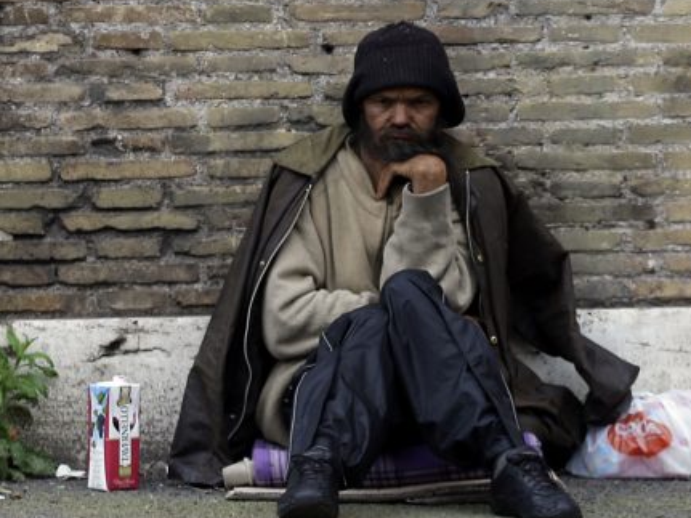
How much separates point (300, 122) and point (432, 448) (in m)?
1.44

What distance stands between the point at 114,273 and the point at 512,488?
1.83 meters

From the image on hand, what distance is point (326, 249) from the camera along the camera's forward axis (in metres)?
5.98

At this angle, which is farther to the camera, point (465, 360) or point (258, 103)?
point (258, 103)

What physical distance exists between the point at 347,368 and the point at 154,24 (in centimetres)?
159

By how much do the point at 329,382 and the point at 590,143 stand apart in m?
1.49

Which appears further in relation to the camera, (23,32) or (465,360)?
(23,32)

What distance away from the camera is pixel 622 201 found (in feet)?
20.5

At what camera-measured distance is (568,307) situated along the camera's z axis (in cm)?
607

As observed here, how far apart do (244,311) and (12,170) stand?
1.02 m

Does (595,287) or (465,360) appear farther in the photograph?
(595,287)

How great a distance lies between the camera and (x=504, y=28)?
6211mm

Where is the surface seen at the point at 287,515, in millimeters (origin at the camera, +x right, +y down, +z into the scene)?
(-157, 701, 4939)

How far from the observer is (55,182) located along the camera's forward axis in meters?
6.32

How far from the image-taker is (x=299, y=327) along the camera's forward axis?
578cm

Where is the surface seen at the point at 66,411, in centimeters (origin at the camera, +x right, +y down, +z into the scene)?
(-96, 53, 627)

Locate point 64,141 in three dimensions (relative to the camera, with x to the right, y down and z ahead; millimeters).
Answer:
(-972, -406, 6305)

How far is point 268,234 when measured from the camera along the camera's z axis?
5944mm

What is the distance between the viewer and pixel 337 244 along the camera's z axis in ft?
19.6

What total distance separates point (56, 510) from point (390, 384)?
1092 millimetres

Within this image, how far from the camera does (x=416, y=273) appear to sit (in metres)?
5.55
